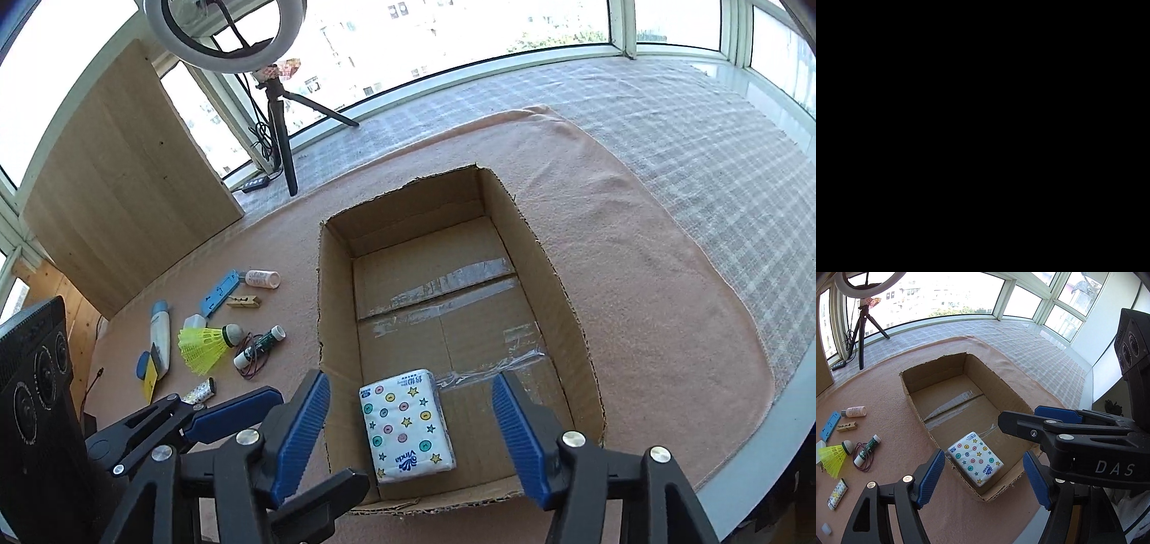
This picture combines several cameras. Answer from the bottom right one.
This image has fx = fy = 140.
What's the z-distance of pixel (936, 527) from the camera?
0.140 m

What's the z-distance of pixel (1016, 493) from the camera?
0.207 m

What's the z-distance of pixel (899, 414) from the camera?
0.238 m

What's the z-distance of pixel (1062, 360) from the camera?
0.705 m

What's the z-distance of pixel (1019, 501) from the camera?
0.198 m

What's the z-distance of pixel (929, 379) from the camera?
0.282 m

